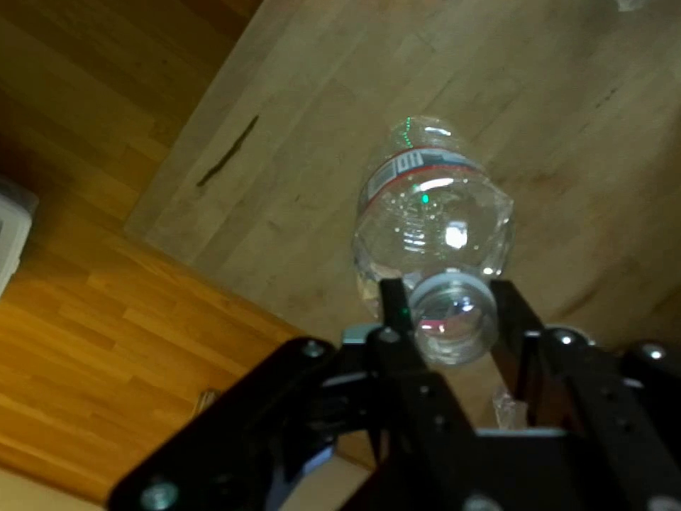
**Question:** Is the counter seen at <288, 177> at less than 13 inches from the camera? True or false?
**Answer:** false

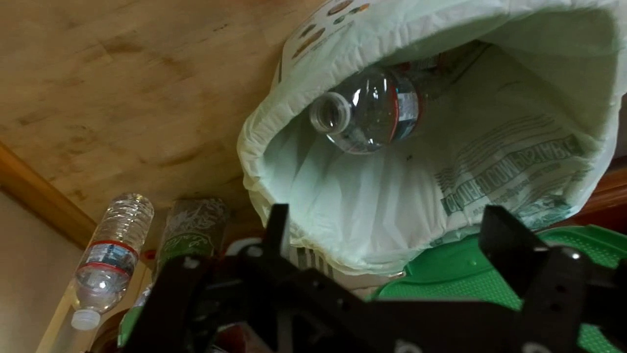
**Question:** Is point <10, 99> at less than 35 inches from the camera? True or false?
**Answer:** true

